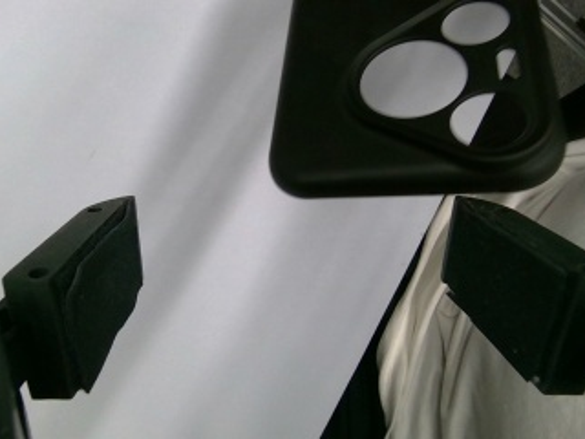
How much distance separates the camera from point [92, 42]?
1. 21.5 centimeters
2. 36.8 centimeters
1. 21.5 centimeters
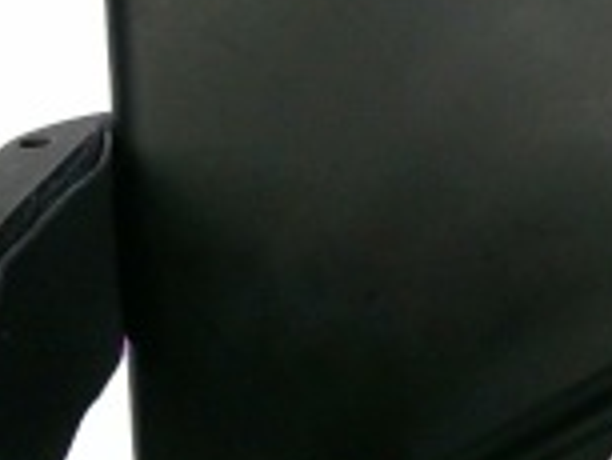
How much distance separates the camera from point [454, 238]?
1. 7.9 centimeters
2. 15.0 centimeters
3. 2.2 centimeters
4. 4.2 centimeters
1. 7.9 centimeters
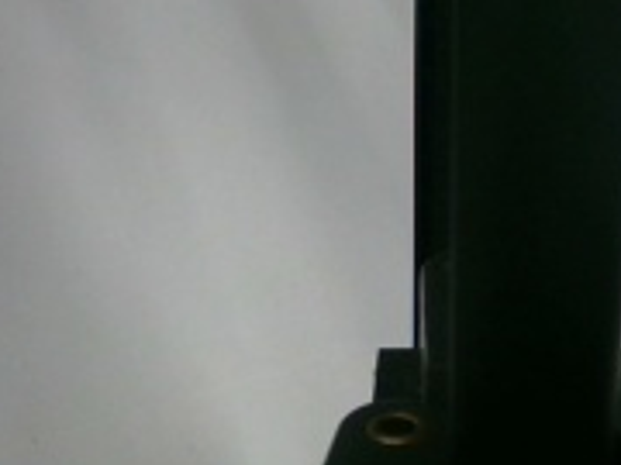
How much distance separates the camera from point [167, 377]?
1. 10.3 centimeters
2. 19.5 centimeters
2. 19.5 centimeters
